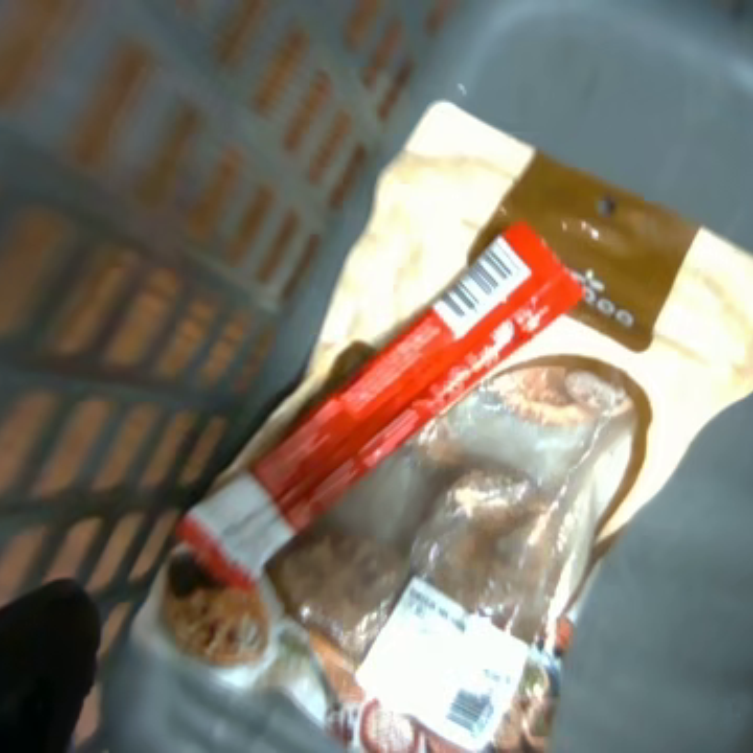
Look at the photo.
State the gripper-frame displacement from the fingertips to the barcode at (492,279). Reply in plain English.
The fingertips need to go 1.6 centimetres to the right, 0.2 centimetres up and 15.0 centimetres forward.
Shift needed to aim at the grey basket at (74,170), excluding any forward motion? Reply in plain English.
Move 6.9 centimetres to the left and 5.2 centimetres up to align with the grey basket at (74,170).
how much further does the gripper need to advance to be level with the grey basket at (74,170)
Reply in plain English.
6.0 centimetres from the fingertips.
